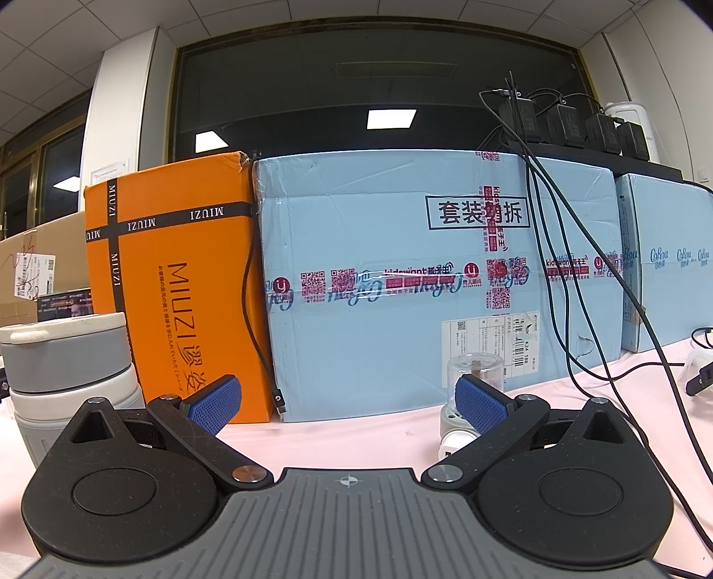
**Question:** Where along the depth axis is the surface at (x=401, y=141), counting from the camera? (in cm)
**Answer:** 349.8cm

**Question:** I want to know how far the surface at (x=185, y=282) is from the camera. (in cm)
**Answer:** 32.7cm

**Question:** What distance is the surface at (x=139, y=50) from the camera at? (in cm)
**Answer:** 147.2cm

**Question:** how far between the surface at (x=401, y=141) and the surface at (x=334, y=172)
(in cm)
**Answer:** 363.1cm

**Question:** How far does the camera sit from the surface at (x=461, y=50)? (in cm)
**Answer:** 216.5cm

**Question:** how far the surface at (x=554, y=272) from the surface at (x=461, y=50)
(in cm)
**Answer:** 288.4cm

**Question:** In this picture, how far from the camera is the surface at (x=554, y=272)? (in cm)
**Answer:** 35.6cm

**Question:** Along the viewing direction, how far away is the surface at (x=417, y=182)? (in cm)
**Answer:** 34.2cm

